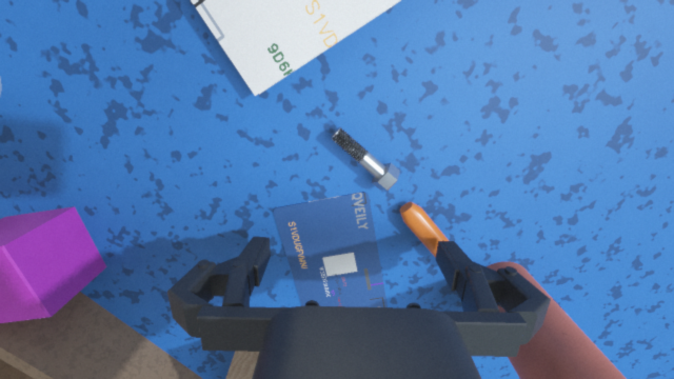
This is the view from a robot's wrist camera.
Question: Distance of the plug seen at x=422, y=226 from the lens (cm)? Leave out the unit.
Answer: 16.4

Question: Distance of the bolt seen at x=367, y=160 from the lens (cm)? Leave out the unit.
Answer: 15.1

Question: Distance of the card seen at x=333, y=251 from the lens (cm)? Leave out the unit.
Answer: 18.1

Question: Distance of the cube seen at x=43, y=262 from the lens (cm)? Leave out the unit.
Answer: 14.9

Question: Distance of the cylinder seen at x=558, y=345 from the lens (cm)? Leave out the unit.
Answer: 13.2

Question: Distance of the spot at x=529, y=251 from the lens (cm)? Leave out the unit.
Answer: 18.3

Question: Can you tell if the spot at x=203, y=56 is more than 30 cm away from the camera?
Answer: nope

